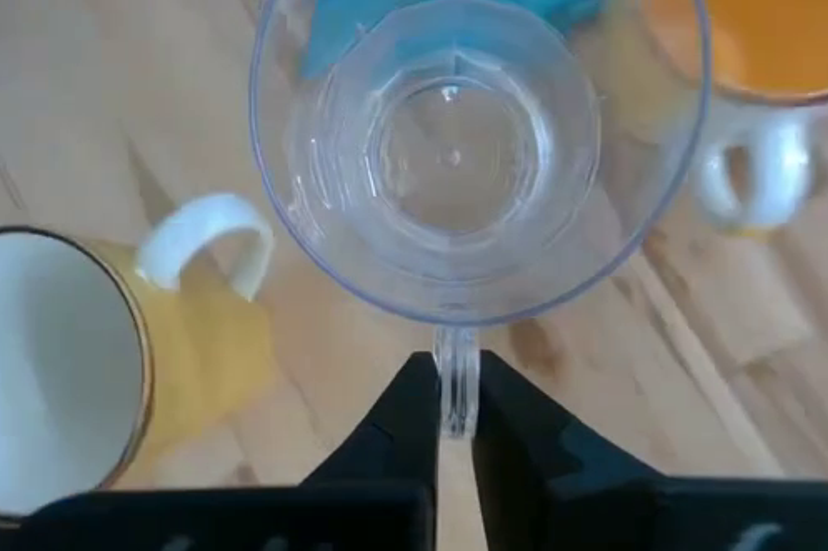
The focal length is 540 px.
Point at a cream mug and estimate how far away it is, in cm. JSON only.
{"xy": [82, 343], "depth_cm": 17.9}
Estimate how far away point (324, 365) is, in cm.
27.3
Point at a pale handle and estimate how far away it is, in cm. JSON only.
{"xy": [778, 140], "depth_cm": 16.1}
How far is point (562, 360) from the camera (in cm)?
25.4
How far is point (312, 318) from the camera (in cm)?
27.4
